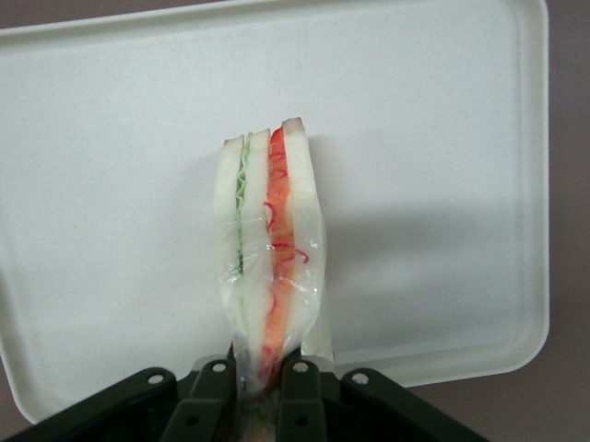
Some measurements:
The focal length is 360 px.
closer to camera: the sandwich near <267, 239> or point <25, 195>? The sandwich near <267, 239>.
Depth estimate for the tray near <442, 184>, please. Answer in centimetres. 24.1 cm.
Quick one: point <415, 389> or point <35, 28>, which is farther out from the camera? Point <415, 389>.
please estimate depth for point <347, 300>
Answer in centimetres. 25.3 cm.
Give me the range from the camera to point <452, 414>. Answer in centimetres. 27.2 cm.
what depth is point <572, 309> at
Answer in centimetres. 26.0 cm.
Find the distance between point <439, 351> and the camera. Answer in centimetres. 26.2 cm.
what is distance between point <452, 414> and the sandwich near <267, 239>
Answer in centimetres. 22.7 cm.
